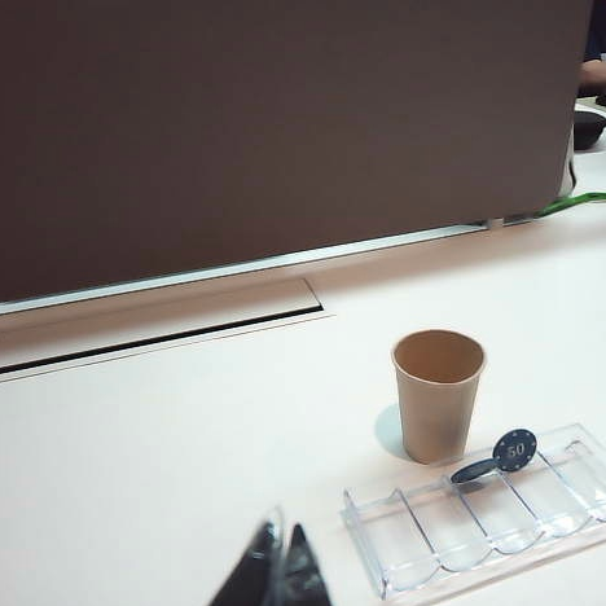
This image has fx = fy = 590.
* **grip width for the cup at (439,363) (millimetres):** 59
